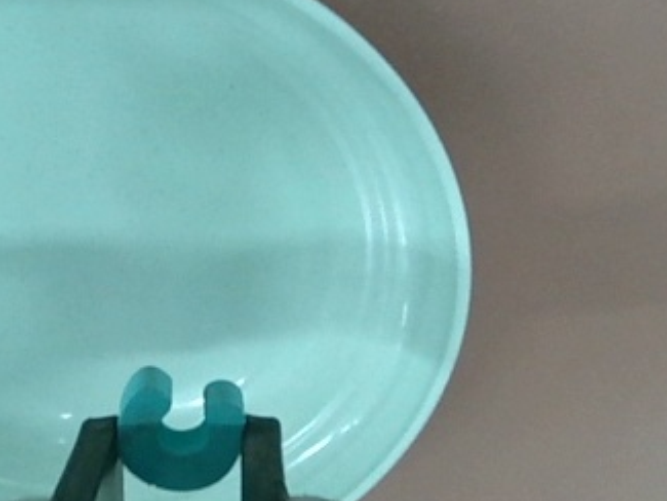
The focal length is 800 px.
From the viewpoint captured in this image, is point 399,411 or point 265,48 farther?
point 399,411

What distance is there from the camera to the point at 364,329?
0.747ft

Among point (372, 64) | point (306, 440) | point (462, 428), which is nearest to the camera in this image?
point (372, 64)

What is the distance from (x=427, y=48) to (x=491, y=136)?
0.105 feet

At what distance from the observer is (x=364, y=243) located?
0.216 metres

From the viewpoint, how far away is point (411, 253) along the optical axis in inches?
8.34

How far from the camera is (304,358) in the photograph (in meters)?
0.233

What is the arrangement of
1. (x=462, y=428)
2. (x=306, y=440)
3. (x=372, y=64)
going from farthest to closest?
(x=462, y=428), (x=306, y=440), (x=372, y=64)

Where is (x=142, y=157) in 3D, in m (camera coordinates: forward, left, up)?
(0.195, 0.048, 0.023)

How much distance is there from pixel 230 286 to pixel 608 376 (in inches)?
5.11

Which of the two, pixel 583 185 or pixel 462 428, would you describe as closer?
pixel 583 185

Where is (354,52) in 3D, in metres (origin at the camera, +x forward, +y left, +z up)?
(0.172, -0.004, 0.043)

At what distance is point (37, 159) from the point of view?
0.190 m

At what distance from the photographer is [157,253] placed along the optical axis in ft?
0.689

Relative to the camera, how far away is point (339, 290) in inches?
8.80

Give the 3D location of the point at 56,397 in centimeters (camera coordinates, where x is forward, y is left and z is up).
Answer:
(22.7, 8.0, -4.3)

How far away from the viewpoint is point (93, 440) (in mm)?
149

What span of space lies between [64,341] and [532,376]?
14.5cm

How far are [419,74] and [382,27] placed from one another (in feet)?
0.054

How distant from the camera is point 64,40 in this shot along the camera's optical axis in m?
0.175

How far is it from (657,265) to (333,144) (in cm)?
11.3

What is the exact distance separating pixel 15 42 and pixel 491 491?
0.215m
